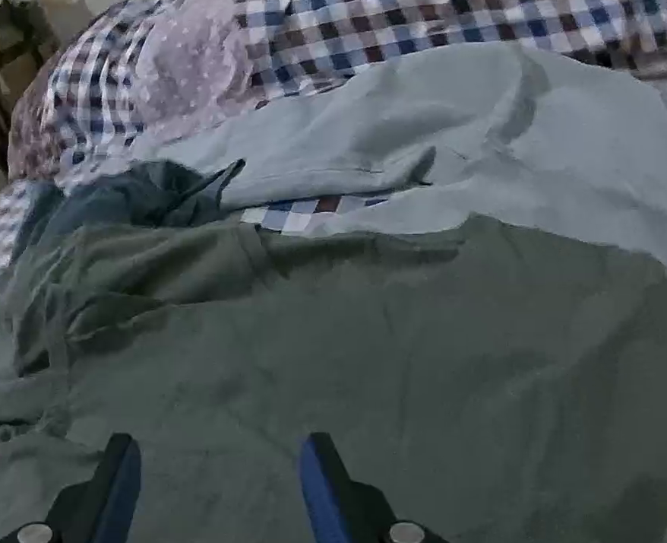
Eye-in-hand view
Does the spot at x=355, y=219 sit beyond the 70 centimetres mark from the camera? no
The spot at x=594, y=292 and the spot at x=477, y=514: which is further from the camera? the spot at x=594, y=292
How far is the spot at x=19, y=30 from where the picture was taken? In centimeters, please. approx. 104.9 centimetres
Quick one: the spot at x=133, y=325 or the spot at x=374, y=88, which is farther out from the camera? the spot at x=374, y=88
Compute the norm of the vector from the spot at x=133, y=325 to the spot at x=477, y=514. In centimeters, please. approx. 25.8 centimetres
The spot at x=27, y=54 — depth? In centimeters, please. approx. 106.7 centimetres
